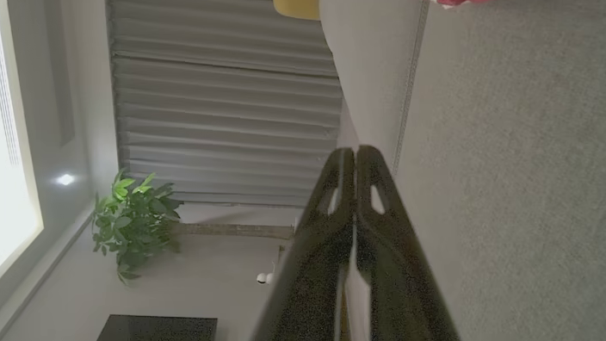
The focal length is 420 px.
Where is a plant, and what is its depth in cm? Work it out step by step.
Location: (133, 213)
Edge pixels: (132, 278), (137, 186)
Apparent span = √((137 - 132)² + (278 - 186)²) = 92 px
Real span ≈ 71.6 cm
Depth = focal length × real span / apparent span = 420 × 71.6 / 92 = 326.9 cm
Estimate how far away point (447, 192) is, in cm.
29.0
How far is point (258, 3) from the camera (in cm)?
356.8
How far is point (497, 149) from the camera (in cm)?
23.1
